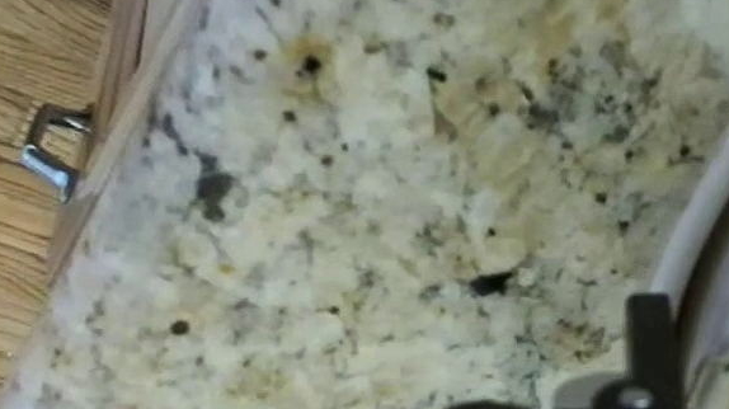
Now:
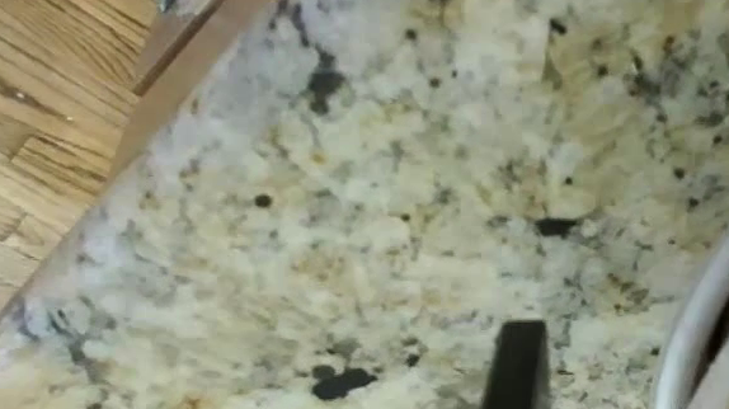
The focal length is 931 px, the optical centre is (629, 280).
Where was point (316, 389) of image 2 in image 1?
out of view
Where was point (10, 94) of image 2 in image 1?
out of view
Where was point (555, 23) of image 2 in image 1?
[433, 72]
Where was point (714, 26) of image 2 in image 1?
[592, 39]
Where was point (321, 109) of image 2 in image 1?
[217, 216]
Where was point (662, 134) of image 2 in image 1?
[572, 161]
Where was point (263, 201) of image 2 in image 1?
[180, 327]
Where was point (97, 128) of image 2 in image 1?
hidden
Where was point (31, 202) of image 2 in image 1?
out of view
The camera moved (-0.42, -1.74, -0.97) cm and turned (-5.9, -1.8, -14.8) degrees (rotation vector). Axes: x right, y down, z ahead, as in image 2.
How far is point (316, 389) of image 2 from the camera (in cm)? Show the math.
Same point in image 1: out of view, so can't triangulate
Depth ≈ 26.2 cm
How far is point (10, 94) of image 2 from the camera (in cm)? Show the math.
Same point in image 1: out of view, so can't triangulate
Depth ≈ 111.7 cm
